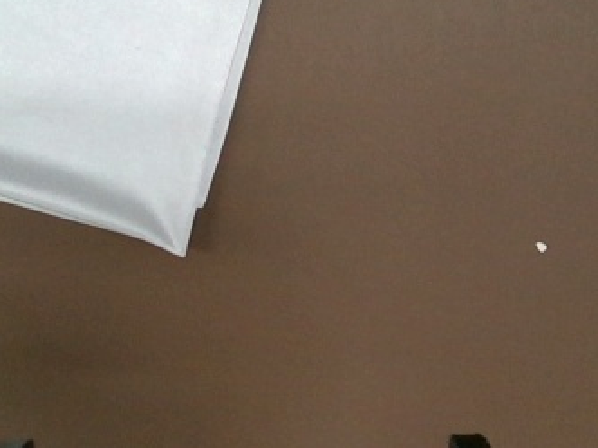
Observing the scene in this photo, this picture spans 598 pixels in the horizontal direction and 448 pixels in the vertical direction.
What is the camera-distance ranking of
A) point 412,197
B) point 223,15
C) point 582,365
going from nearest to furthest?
point 223,15 → point 412,197 → point 582,365

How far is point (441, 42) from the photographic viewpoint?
557mm

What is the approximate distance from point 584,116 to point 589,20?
0.077 meters

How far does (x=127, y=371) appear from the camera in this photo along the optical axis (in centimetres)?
62.4

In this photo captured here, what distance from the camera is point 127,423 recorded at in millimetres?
637

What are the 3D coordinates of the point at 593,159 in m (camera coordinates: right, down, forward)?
(0.246, -0.054, 0.583)

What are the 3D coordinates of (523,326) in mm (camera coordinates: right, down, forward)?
(196, 89, 618)

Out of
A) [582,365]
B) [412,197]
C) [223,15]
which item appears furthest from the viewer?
[582,365]

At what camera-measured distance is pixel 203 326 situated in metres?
0.614

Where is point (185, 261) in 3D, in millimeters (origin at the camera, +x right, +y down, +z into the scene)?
(-97, 31, 600)

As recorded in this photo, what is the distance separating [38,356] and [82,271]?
90 mm

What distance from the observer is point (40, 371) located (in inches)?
24.54

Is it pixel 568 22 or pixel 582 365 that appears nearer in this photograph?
pixel 568 22

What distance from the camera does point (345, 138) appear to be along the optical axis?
57.6cm

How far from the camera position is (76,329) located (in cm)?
61.4

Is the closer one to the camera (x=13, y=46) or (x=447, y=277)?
(x=13, y=46)

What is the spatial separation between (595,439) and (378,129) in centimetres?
35.0

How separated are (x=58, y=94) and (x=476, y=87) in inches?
13.37

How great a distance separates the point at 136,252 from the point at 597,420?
0.439m

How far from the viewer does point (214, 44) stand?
1.810 ft

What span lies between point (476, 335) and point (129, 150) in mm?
338

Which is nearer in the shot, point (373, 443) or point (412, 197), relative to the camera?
point (412, 197)

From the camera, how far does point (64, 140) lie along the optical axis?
0.570 metres
